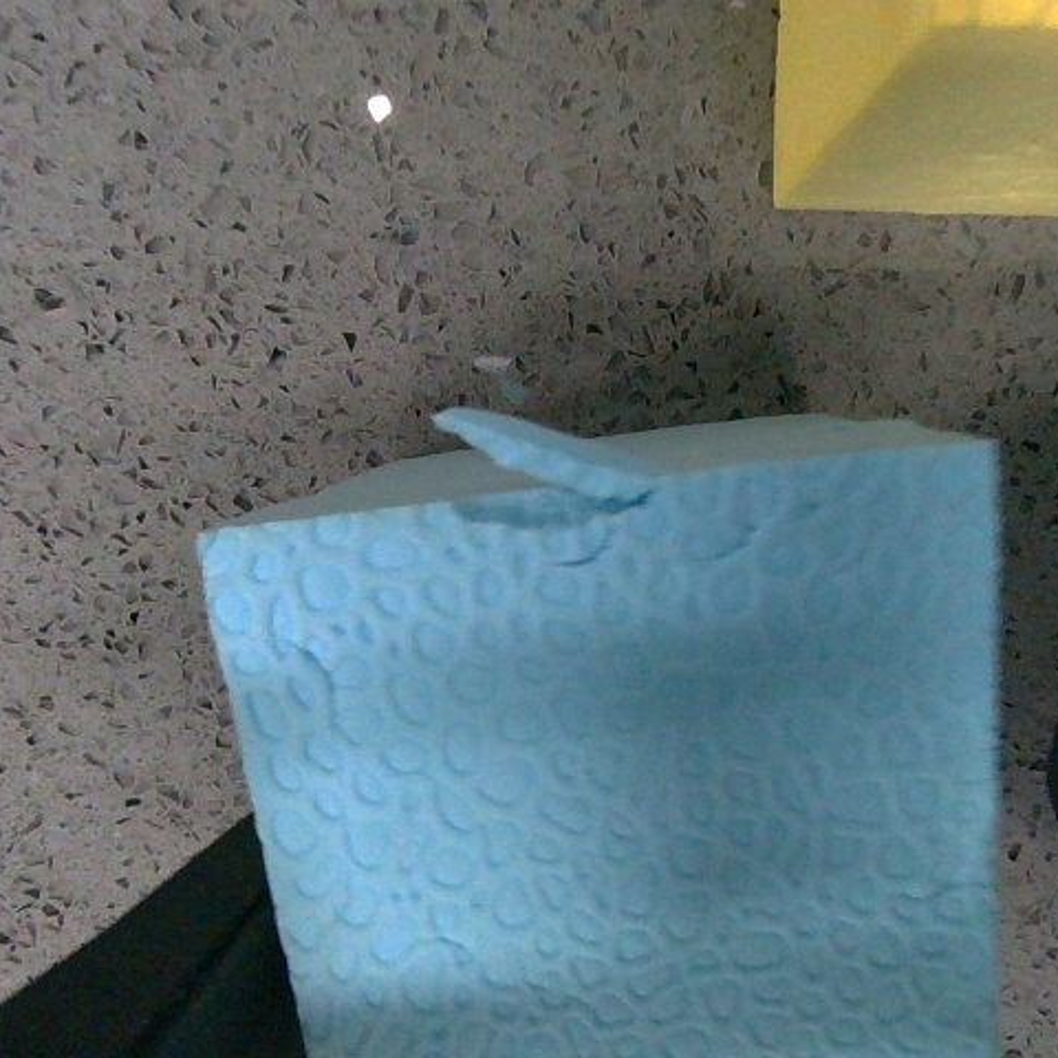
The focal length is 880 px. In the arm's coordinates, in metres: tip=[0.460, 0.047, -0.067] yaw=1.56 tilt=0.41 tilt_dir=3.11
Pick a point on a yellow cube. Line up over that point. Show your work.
Yellow cube: at (1054, 109)
Where the gripper would land: (700, 736)
Gap right in the image ≈ 0.023 m
Gap up in the image ≈ 0.059 m
Image right, in the arm's axes = (cos(yaw), sin(yaw)) = (cos(1.56), sin(1.56)) = (0.011, 1.000)
Image up, in the arm's axes = (-sin(yaw), cos(yaw)) = (-1.000, 0.011)
Move = gap right · image right + gap up · image up = 0.023 · (0.011, 1.000) + 0.059 · (-1.000, 0.011) = (-0.059, 0.024) m
New position = tip + move = (0.460, 0.047) + (-0.059, 0.024) = (0.401, 0.071) m
Length of the move = √((-0.059)² + 0.024²) = 0.064 m
Already lined up (within 0.02 m)? 0.064 ≥ 0.02, so no
